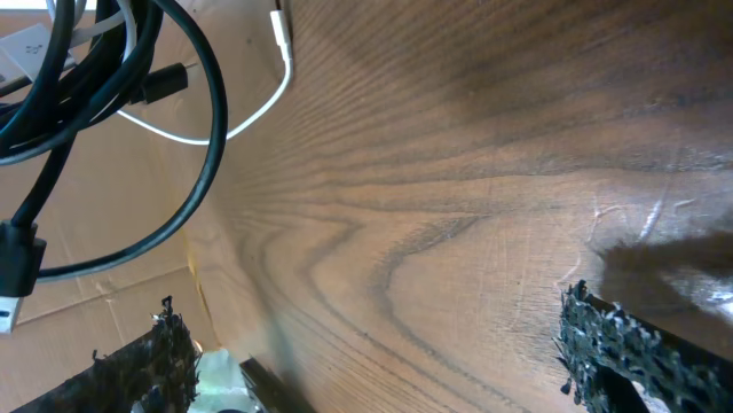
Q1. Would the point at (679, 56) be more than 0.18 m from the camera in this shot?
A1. no

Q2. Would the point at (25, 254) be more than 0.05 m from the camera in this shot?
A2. yes

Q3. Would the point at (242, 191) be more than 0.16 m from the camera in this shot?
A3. yes

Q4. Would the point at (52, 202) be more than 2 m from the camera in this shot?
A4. no

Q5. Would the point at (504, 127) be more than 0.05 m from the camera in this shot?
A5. yes

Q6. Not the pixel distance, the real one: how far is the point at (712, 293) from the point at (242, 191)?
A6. ~13.2 in

